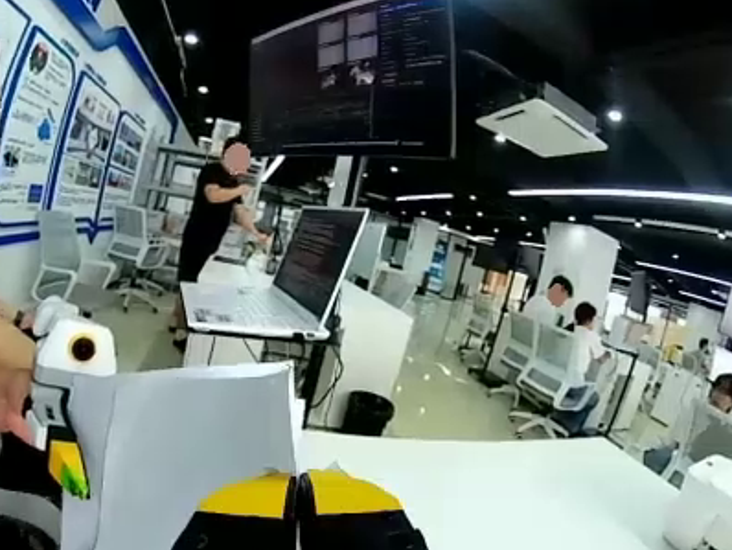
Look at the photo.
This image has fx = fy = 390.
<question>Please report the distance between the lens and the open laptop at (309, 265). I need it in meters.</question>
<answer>0.816 m</answer>
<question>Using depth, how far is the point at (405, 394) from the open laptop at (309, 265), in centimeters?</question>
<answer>265.6 cm</answer>
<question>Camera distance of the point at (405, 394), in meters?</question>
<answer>3.214 m</answer>
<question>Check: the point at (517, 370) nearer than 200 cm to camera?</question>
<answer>no</answer>
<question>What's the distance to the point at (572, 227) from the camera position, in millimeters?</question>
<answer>5257 mm</answer>
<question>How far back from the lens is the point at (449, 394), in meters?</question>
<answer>3.474 m</answer>
